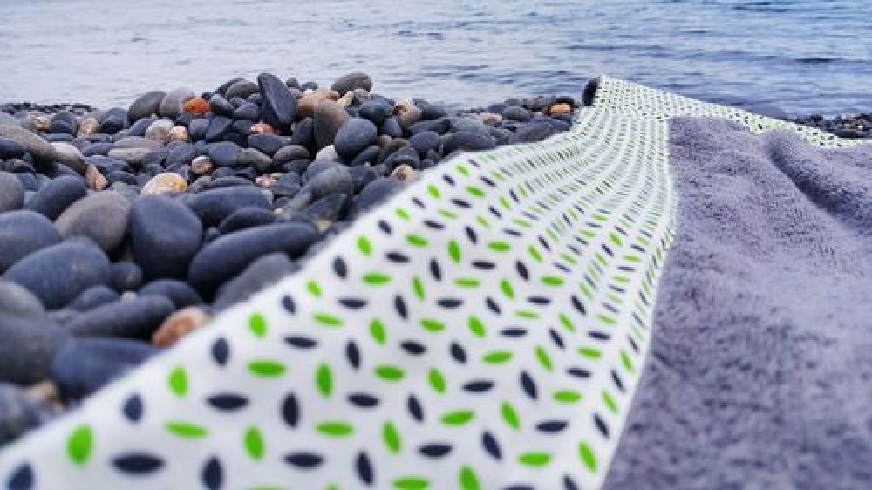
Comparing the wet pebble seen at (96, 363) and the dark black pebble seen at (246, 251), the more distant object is the dark black pebble.
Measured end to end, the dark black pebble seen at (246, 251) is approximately 3.2 inches.
